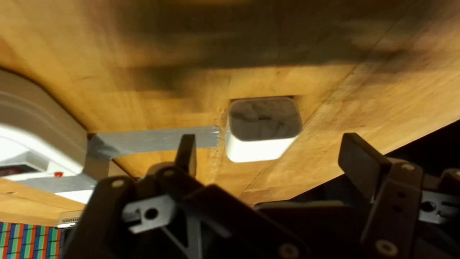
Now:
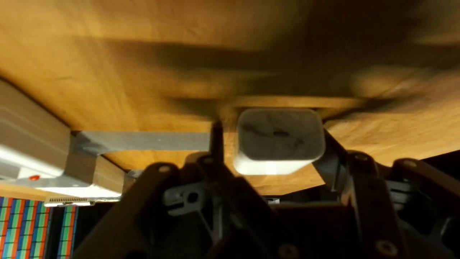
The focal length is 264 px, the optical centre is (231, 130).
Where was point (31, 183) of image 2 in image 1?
[53, 186]
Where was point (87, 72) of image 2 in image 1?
[104, 70]
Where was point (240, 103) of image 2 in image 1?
[233, 91]
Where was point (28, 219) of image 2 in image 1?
[41, 248]
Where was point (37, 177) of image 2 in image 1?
[61, 174]
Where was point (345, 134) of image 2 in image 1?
[332, 118]
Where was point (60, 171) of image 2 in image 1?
[80, 168]
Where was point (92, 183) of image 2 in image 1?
hidden
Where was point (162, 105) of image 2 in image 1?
[166, 99]
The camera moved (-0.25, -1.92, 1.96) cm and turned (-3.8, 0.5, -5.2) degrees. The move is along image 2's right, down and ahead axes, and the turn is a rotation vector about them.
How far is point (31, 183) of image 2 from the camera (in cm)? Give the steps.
In image 1: (53, 186)
Lens distortion: small
Without the rotation = (53, 186) rotated by (3.8, -0.5, 5.2) degrees = (48, 152)
Disparity in y = 152 - 183 = -31 px
Pixels from centre = 152 - 130 = 22 px
Depth = (focal length * move down - pixels from centre * move ahead) / disparity = (264 * (-1.92) - 22 * 1.96) / (-31) = (-506.88 - 43.12) / (-31) = -550 / (-31) = 17.7 cm
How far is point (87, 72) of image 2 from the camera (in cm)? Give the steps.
In image 1: (104, 70)
Lens distortion: small
Without the rotation = (104, 70) rotated by (3.8, -0.5, 5.2) degrees = (106, 39)
Disparity in y = 39 - 72 = -33 px
Pixels from centre = 39 - 130 = -91 px
Depth = (focal length * move down - pixels from centre * move ahead) / disparity = (264 * (-1.92) - (-91) * 1.96) / (-33) = (-506.88 - (-178.36)) / (-33) = -328.52 / (-33) = 10.0 cm
